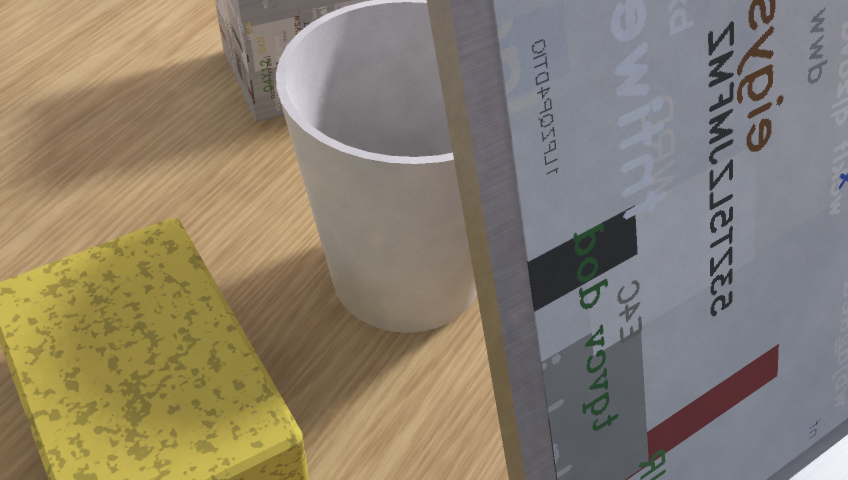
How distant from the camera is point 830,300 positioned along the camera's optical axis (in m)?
0.270

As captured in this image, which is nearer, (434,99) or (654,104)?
(654,104)

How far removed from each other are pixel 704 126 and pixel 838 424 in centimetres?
14.8

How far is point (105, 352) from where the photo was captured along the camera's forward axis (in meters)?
0.291

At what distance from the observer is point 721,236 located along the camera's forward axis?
0.228m

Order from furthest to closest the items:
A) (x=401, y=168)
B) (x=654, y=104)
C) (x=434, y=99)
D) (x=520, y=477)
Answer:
(x=434, y=99) > (x=401, y=168) > (x=520, y=477) > (x=654, y=104)

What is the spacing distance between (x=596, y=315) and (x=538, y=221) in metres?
0.035

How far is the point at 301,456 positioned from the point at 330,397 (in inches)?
2.00

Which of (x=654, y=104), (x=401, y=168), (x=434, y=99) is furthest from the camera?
(x=434, y=99)

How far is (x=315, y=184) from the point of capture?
0.971 ft

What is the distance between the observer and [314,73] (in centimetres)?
31.7

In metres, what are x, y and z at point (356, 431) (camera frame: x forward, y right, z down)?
(0.320, -0.024, 0.068)

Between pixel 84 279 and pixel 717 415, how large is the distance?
21.1 centimetres

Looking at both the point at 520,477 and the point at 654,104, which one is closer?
the point at 654,104

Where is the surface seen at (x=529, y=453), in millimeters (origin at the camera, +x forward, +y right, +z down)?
(218, 26, 52)

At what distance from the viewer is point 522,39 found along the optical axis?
0.561 feet

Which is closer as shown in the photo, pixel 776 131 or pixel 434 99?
pixel 776 131

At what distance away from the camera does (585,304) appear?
20.9cm

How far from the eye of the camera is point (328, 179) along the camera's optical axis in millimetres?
285

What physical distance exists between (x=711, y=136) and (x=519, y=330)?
0.065 m

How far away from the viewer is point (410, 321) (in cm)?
34.2

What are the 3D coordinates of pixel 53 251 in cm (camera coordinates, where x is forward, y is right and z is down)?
(37.2, -15.3, 0.5)

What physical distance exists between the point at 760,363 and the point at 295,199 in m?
0.212
